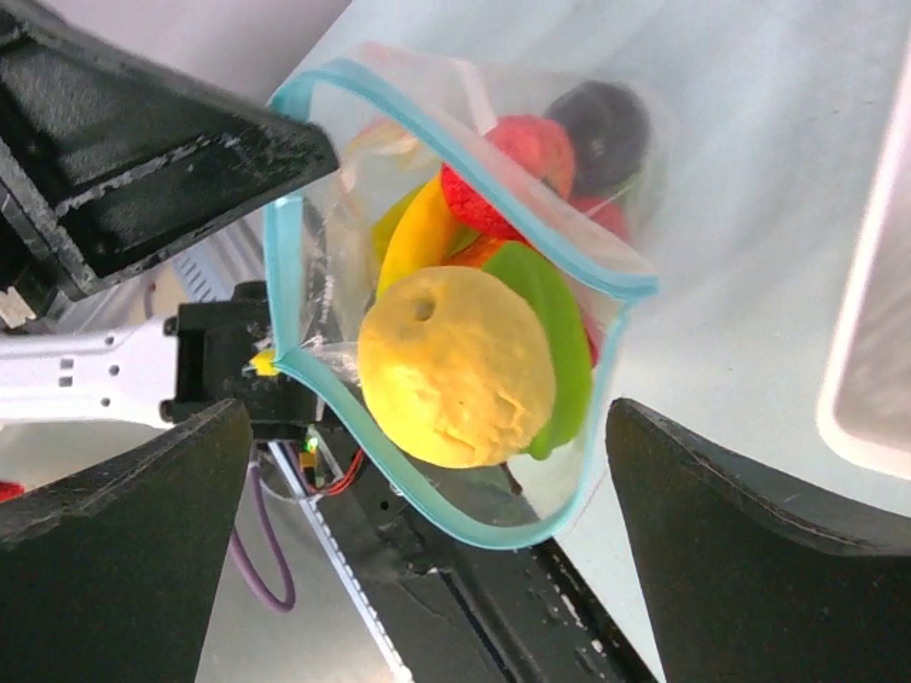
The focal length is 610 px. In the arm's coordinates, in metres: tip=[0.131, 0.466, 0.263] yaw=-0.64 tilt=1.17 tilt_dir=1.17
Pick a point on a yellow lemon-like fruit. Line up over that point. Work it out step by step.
Yellow lemon-like fruit: pixel (456, 369)
Spot straight below the gripper: (528, 434)
Error right in the image ~ -0.015 m
Error up in the image ~ 0.020 m
Image right, in the arm's axes = (cos(yaw), sin(yaw)) = (cos(-0.64), sin(-0.64)) = (0.802, -0.597)
Image up, in the arm's axes = (-sin(yaw), cos(yaw)) = (0.597, 0.802)
Move = error right * image right + error up * image up = -0.015 * (0.802, -0.597) + 0.020 * (0.597, 0.802) = (0.000, 0.025) m
Goal = tip + move = (0.131, 0.466) + (0.000, 0.025) = (0.131, 0.491) m
Length of the move = sqrt(0.000**2 + 0.025**2) = 0.025 m
Lined up before the move (within 0.02 m)? 0.025 >= 0.02, so no
